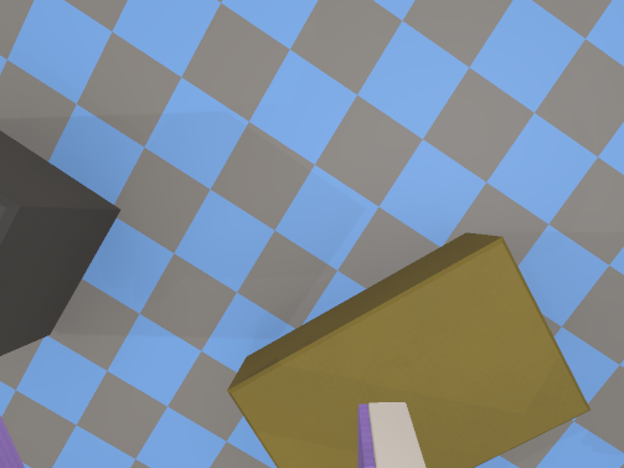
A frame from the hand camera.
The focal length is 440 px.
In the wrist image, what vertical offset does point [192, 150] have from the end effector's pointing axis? 4.3cm up
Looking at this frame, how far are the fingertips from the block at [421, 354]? 6.0cm
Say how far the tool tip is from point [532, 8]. 14.4cm
